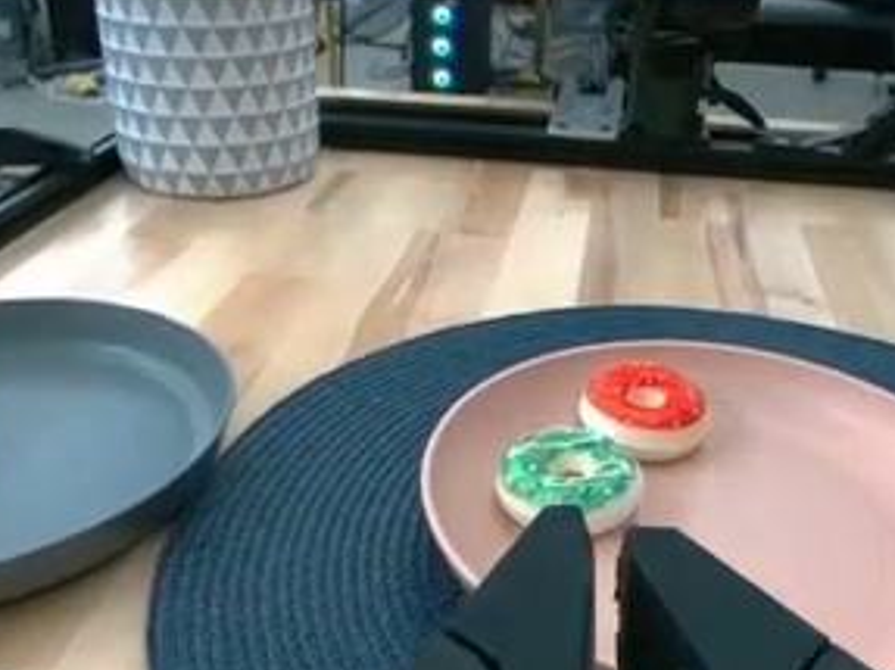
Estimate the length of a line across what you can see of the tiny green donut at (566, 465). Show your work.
True size ≈ 4.7 cm
Edges: (503, 469), (637, 469)
Apparent size = 637 − 503 = 134 px
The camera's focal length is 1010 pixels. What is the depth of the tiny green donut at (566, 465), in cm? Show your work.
Distance from the camera = focal length × true size / apparent size = 1010 × 4.7 / 134 = 35.4 cm
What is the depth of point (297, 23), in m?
0.682
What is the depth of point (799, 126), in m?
0.811
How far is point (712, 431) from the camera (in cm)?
40.6
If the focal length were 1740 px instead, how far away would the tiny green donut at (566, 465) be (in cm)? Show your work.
Distance from the camera = focal length × true size / apparent size = 1740 × 4.7 / 134 = 61.0 cm
